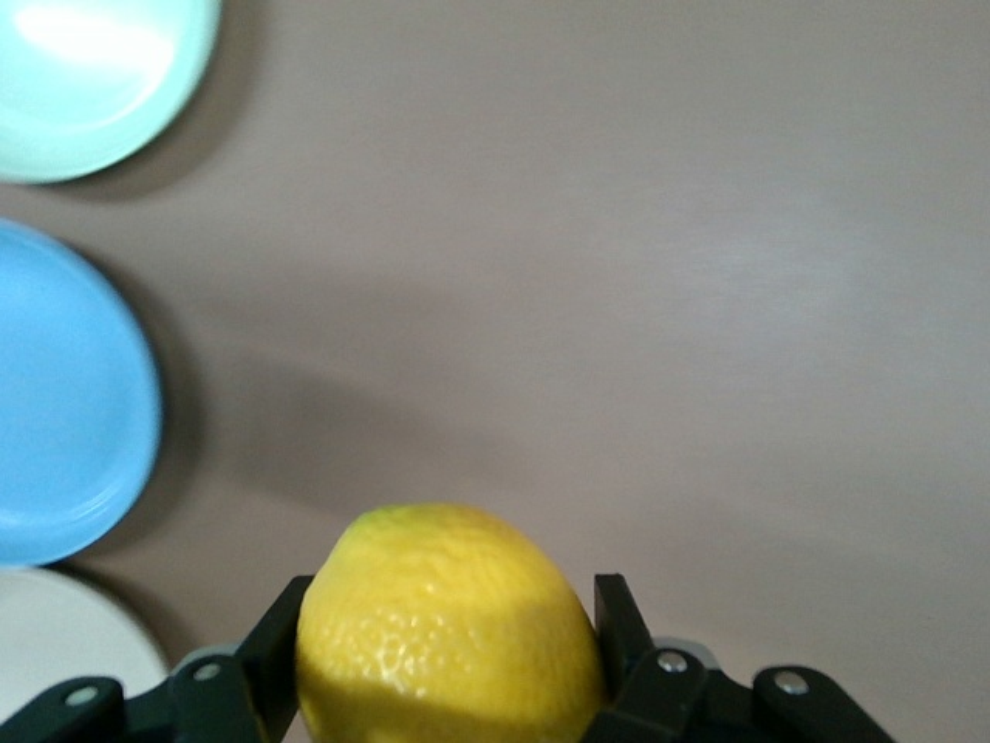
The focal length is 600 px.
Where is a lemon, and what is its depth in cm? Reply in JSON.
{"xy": [444, 633], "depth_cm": 11.3}
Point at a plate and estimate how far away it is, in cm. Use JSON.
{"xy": [81, 390], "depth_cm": 34.7}
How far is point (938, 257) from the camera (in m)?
0.33
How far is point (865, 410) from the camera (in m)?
0.34
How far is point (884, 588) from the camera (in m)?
0.36
